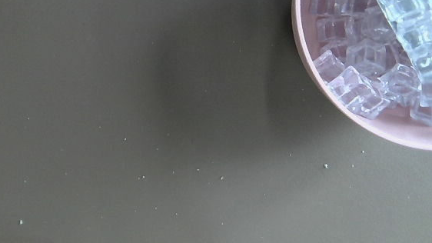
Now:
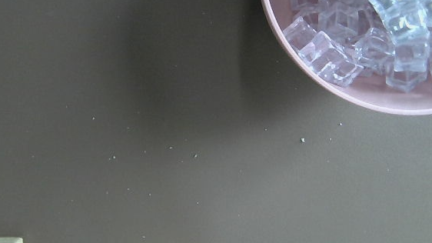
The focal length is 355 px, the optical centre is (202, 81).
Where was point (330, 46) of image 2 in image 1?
[360, 81]
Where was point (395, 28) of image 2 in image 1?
[421, 65]
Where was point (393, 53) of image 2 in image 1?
[418, 88]
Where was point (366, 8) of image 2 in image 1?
[392, 43]
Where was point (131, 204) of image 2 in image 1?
[158, 222]
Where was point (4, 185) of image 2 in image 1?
[38, 200]
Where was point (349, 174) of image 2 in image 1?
[370, 200]
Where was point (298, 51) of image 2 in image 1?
[327, 84]
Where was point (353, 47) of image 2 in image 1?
[379, 80]
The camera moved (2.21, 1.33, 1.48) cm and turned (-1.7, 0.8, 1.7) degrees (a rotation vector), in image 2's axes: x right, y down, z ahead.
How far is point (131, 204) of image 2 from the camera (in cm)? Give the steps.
Same point in image 1: (158, 222)
Lens distortion: small
Corrected for the turn = (158, 222) rotated by (1.7, -0.8, -1.7) degrees = (157, 211)
Parallax in x = 157 - 131 = 26 px
Pixels from centre = 157 - 202 = -45 px
Depth = (focal length · move right - pixels from centre · move ahead) / parallax = (355 · 2.21 - (-45) · 1.48) / 26 = (784.55 - (-66.6)) / 26 = 851.15 / 26 = 32.7 cm
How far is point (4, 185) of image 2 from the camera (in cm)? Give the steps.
Same point in image 1: (38, 200)
Lens distortion: small
Corrected for the turn = (38, 200) rotated by (1.7, -0.8, -1.7) degrees = (37, 194)
Parallax in x = 37 - 4 = 33 px
Pixels from centre = 37 - 202 = -165 px
Depth = (focal length · move right - pixels from centre · move ahead) / parallax = (355 · 2.21 - (-165) · 1.48) / 33 = (784.55 - (-244.2)) / 33 = 1028.75 / 33 = 31.2 cm
